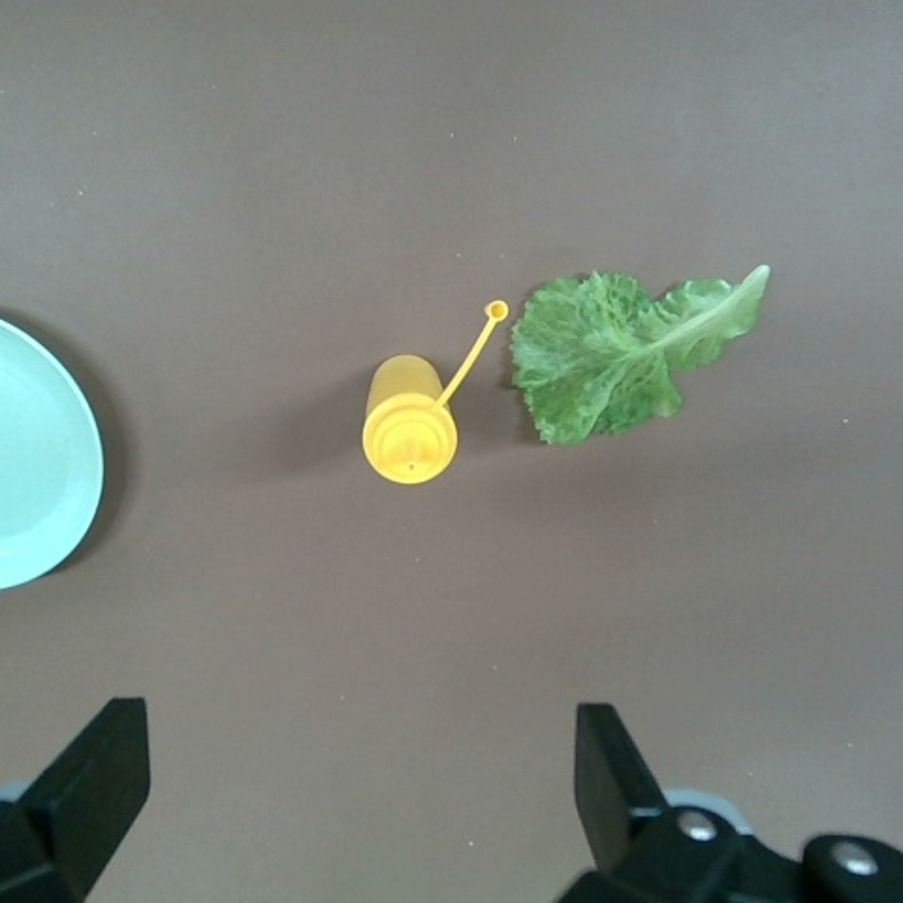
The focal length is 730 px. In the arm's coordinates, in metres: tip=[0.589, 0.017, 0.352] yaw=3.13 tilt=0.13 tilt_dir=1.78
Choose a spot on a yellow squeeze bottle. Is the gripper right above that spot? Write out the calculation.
Yellow squeeze bottle: at (409, 433)
Where the gripper would land: (378, 473)
Offset right in the picture: about 0.016 m
Offset up in the picture: about 0.020 m
Picture right, in the arm's axes = (cos(yaw), sin(yaw)) = (cos(3.13), sin(3.13)) = (-1.000, 0.012)
Picture up, in the arm's axes = (-sin(yaw), cos(yaw)) = (-0.012, -1.000)
Move = offset right * picture right + offset up * picture up = 0.016 * (-1.000, 0.012) + 0.020 * (-0.012, -1.000) = (-0.016, -0.020) m
Goal = tip + move = (0.589, 0.017) + (-0.016, -0.020) = (0.573, -0.003) m
Length of the move = sqrt((-0.016)^2 + (-0.020)^2) = 0.026 m
Lined up (within 0.02 m)? 0.026 >= 0.02, so no
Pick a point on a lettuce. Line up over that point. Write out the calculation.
Lettuce: at (597, 348)
Where the gripper would land: (378, 473)
Offset right in the picture: about 0.143 m
Offset up in the picture: about 0.047 m
Picture right, in the arm's axes = (cos(yaw), sin(yaw)) = (cos(3.13), sin(3.13)) = (-1.000, 0.012)
Picture up, in the arm's axes = (-sin(yaw), cos(yaw)) = (-0.012, -1.000)
Move = offset right * picture right + offset up * picture up = 0.143 * (-1.000, 0.012) + 0.047 * (-0.012, -1.000) = (-0.144, -0.045) m
Goal = tip + move = (0.589, 0.017) + (-0.144, -0.045) = (0.445, -0.028) m
Length of the move = sqrt((-0.144)^2 + (-0.045)^2) = 0.151 m
Lined up to begin with (within 0.02 m)? 0.151 >= 0.02, so no
